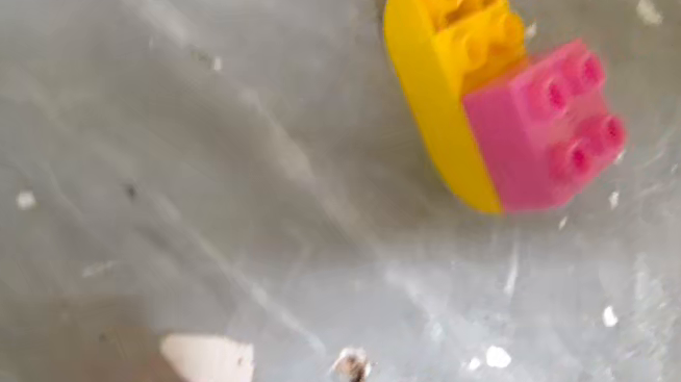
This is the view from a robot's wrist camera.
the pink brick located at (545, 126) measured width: 0.036 meters
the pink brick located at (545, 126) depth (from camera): 0.170 meters
